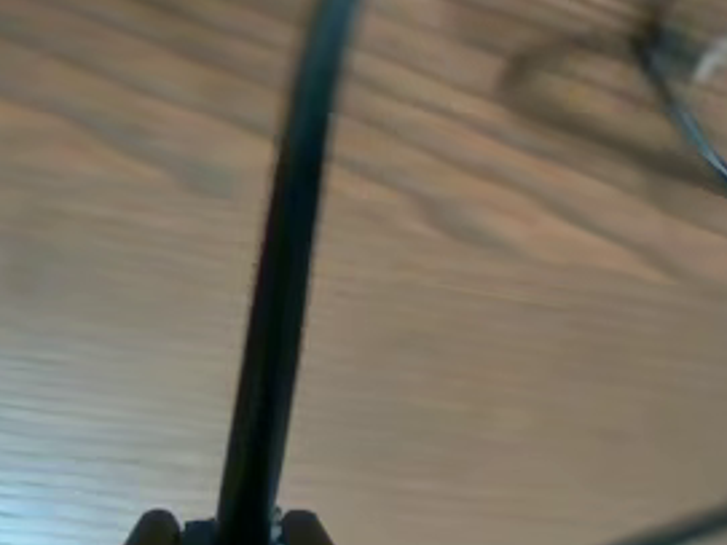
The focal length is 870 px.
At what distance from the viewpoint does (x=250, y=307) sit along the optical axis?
0.261 meters

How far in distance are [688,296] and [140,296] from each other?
7.88 inches

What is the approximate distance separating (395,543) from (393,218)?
4.13 inches

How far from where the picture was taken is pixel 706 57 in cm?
33.1

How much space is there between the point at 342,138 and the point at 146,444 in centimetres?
10.9

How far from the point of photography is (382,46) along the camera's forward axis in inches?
10.77

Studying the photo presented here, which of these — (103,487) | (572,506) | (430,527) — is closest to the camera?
(103,487)

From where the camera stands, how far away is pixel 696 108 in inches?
13.01

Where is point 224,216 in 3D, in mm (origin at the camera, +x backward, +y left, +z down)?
(-255, 42, -17)

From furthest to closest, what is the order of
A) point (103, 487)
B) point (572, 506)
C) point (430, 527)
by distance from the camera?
point (572, 506), point (430, 527), point (103, 487)

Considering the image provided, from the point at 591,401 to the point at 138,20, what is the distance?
0.199 metres

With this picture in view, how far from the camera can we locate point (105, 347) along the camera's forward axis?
0.793ft

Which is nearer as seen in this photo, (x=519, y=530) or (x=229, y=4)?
(x=229, y=4)

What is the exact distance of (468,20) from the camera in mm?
287

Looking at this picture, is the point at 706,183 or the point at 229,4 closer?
the point at 229,4

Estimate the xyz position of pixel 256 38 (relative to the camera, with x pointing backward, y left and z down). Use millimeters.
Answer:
(-255, 32, -69)

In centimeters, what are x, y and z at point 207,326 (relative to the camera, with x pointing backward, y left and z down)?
(-25.5, 4.7, 1.6)

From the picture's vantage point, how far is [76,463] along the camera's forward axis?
9.47 inches

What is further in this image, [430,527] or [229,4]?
[430,527]

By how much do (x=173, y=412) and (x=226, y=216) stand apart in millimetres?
60

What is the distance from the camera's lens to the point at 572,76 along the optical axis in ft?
1.003

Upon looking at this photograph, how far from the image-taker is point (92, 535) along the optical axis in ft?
0.801

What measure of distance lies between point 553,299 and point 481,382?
39mm
